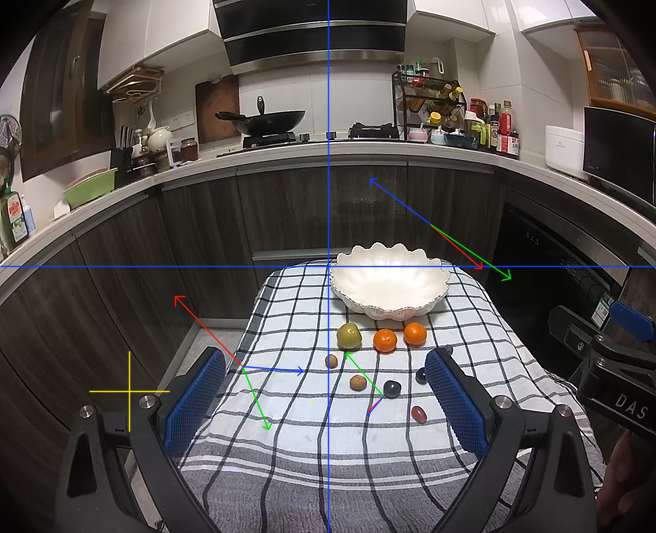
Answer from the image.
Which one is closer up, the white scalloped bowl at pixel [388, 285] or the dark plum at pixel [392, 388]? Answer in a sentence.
Of the white scalloped bowl at pixel [388, 285] and the dark plum at pixel [392, 388], the lower depth value goes to the dark plum.
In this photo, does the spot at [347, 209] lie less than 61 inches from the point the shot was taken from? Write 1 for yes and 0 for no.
1
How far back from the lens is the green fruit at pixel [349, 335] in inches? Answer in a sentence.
The camera is separated from the green fruit at pixel [349, 335] by 17.6 inches.
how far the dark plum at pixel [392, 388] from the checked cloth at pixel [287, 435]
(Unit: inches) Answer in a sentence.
The segment joining the dark plum at pixel [392, 388] and the checked cloth at pixel [287, 435] has a length of 6.9 inches.
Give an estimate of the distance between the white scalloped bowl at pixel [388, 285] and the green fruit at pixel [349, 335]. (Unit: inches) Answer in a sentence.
A string stretched from the white scalloped bowl at pixel [388, 285] to the green fruit at pixel [349, 335] would measure 9.1 inches.
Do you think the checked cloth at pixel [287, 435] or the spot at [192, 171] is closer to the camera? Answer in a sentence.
Of the checked cloth at pixel [287, 435] and the spot at [192, 171], the camera is closer to the checked cloth at pixel [287, 435].
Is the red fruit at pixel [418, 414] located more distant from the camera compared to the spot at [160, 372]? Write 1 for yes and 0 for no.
0
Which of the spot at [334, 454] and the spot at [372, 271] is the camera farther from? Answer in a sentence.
Of the spot at [334, 454] and the spot at [372, 271], the more remote from the camera is the spot at [372, 271].
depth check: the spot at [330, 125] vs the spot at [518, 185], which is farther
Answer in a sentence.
Of the spot at [330, 125] and the spot at [518, 185], the more distant from the viewpoint is the spot at [330, 125].
